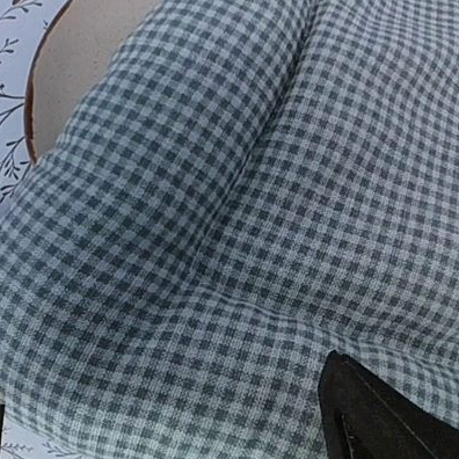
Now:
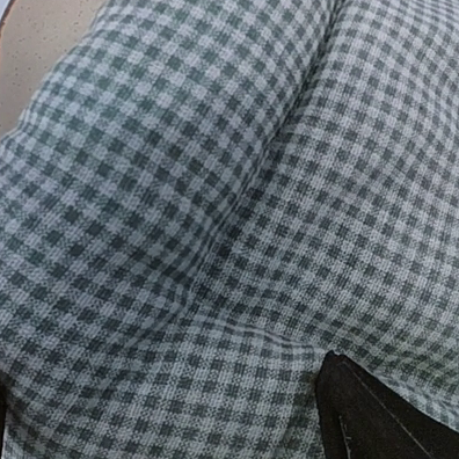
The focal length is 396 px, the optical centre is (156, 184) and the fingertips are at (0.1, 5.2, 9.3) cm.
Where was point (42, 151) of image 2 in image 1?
[73, 159]
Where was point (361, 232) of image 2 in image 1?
[332, 216]
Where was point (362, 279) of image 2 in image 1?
[337, 252]
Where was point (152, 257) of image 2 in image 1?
[155, 235]
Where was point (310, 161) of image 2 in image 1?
[284, 161]
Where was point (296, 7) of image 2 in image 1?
[263, 41]
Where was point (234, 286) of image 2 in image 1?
[225, 262]
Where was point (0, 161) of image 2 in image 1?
[42, 170]
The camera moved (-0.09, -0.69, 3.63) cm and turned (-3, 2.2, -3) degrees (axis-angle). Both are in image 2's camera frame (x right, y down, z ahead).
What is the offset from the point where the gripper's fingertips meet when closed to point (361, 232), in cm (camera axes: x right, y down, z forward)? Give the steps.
Same point in image 1: (332, 216)
Lens distortion: too large to triangulate
Estimated depth: about 9.7 cm
Right of the camera: about 5.6 cm
Down from the camera: about 1.3 cm
From the fingertips = (right, down, depth) - fingertips = (5.6, 1.3, 9.7) - (0.1, 5.2, 9.3) = (5.5, -3.9, 0.4) cm
Between the fingers? no
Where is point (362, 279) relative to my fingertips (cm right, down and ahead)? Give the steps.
Same point in image 1: (337, 252)
Lens distortion: too large to triangulate
Estimated depth: about 9.0 cm
Right of the camera: about 5.3 cm
Down from the camera: about 2.4 cm
From the fingertips = (right, down, depth) - fingertips = (5.3, 2.4, 9.0) - (0.1, 5.2, 9.3) = (5.2, -2.8, -0.3) cm
Between the fingers? no
